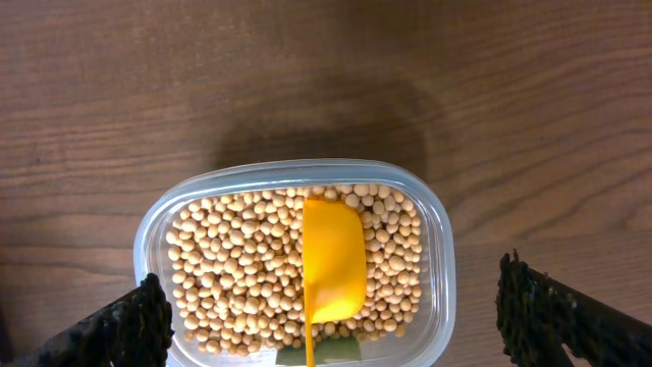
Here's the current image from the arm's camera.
Input: Need depth of the point at (269, 347) from the camera. Don't use digits.
Output: One hundred eighty-eight millimetres.
Input: Need depth of the point at (264, 50) from the camera. Don't use digits.
Output: Two hundred twenty millimetres.
Input: Need depth of the point at (349, 280) from the camera. Don't use digits.
Output: One hundred sixty-four millimetres.
Input: Need depth of the point at (337, 299) from the camera. Don't use digits.
Output: One hundred sixty-four millimetres.
Input: Need depth of the point at (294, 249) from the camera. Don't use digits.
Output: One hundred eighty-five millimetres.
Input: Need depth of the point at (494, 310) from the camera. Don't use digits.
Output: Two hundred forty-two millimetres.
Input: How much distance separates the camera from the point at (69, 41)? Don't use digits.
Output: Two hundred twenty-two millimetres.
